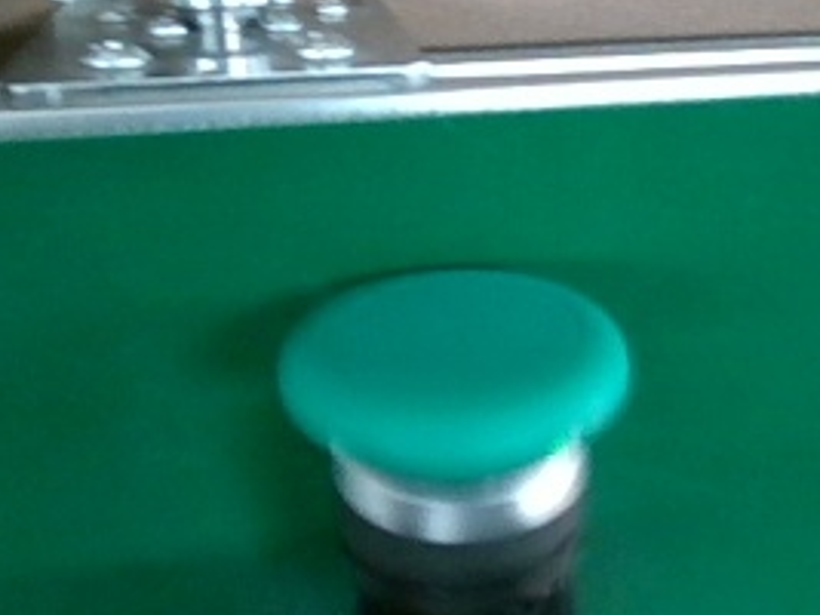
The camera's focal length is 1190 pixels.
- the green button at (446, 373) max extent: 4.1 cm
